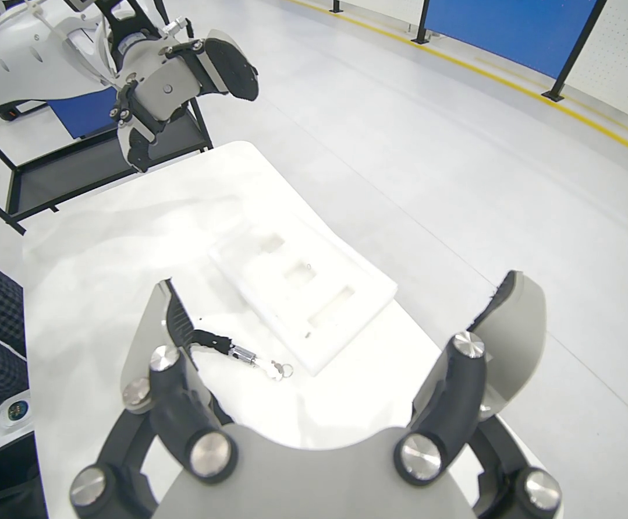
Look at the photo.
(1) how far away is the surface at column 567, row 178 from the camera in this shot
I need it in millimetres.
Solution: About 1494 mm
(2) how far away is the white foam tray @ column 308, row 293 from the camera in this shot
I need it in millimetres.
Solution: About 482 mm
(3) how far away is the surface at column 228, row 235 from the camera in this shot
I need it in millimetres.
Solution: About 598 mm
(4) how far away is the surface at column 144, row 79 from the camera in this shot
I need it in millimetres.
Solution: About 256 mm
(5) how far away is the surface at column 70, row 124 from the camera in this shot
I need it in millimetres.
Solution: About 1682 mm
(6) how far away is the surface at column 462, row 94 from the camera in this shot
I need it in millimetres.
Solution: About 2017 mm
